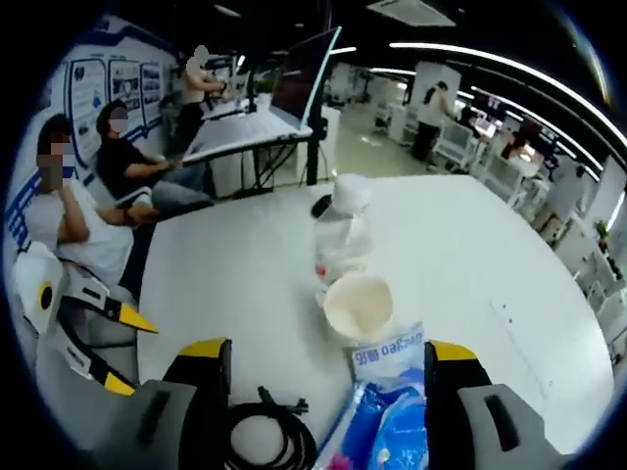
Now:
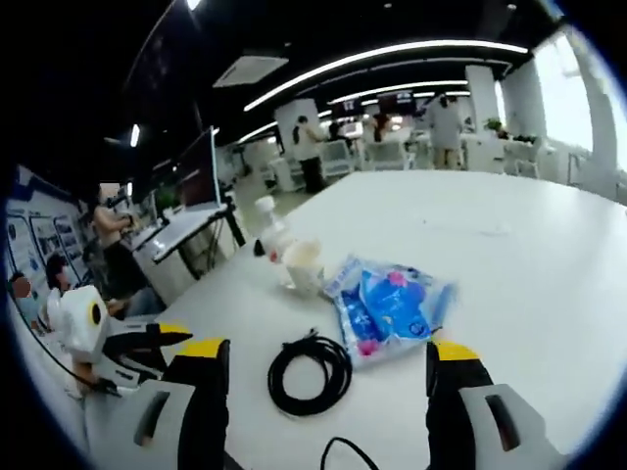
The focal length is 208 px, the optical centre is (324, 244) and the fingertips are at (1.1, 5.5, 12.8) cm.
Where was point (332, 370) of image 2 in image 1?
[291, 454]
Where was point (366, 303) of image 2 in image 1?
[382, 427]
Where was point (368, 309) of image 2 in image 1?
[377, 434]
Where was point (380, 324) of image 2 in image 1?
[371, 457]
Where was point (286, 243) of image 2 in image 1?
[347, 267]
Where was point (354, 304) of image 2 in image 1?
[372, 407]
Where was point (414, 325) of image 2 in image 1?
out of view
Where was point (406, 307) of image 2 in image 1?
[408, 469]
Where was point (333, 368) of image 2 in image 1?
[293, 452]
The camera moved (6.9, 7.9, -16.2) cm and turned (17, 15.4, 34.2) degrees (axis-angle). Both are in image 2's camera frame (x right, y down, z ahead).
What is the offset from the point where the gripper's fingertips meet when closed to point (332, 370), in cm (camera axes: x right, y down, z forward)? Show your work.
In image 1: (291, 454)
Lens distortion: too large to triangulate
Depth by eye ≈ 22.0 cm
Right of the camera ≈ 1.0 cm
Down from the camera ≈ 15.4 cm
Offset = (right, down, depth) - fingertips = (1.0, 15.4, 22.0) - (1.1, 5.5, 12.8) = (-0.1, 9.9, 9.2) cm
If I closed now, would that point be between the fingertips? no
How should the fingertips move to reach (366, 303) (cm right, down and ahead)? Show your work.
In image 1: (382, 427)
Lens distortion: too large to triangulate
Depth by eye ≈ 27.3 cm
Right of the camera ≈ 5.8 cm
Down from the camera ≈ 8.0 cm
Offset = (right, down, depth) - fingertips = (5.8, 8.0, 27.3) - (1.1, 5.5, 12.8) = (4.7, 2.5, 14.5) cm
If I closed now, would that point be between the fingertips? no
